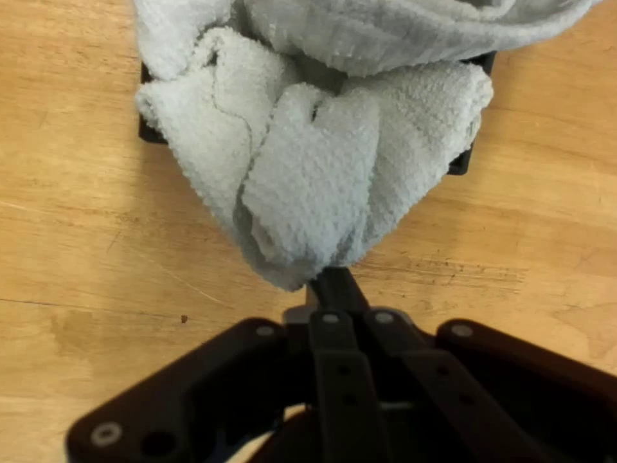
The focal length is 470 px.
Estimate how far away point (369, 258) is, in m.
0.347
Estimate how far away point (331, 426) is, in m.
0.079
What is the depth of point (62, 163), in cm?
30.9
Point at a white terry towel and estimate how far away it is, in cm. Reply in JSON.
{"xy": [369, 36], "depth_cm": 15.3}
